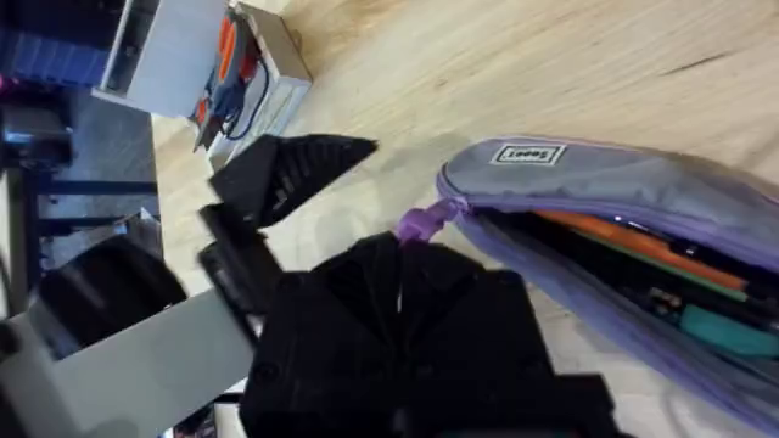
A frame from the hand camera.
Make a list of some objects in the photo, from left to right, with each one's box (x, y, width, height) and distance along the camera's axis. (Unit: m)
- orange black tool: [192, 10, 70, 137], 0.509 m
- white cardboard box: [207, 2, 105, 170], 0.461 m
- orange pencil: [533, 210, 214, 81], 0.216 m
- teal eraser: [679, 305, 100, 53], 0.218 m

